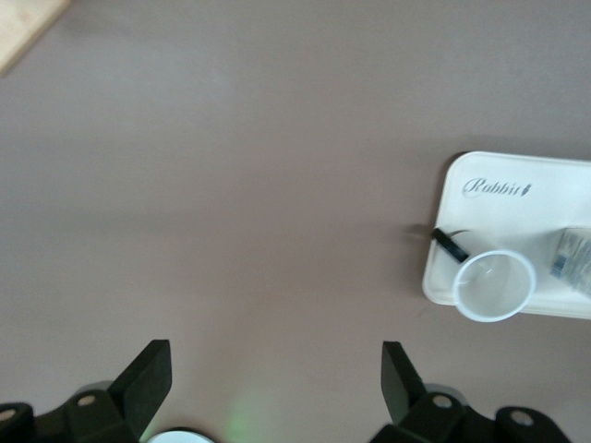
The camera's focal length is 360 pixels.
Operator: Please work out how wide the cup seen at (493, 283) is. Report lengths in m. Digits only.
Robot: 0.083
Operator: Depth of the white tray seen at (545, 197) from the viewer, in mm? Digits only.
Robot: 476
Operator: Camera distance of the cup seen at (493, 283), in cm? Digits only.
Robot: 49.6
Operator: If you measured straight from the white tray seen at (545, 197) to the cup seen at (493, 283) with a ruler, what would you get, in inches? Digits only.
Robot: 5.3
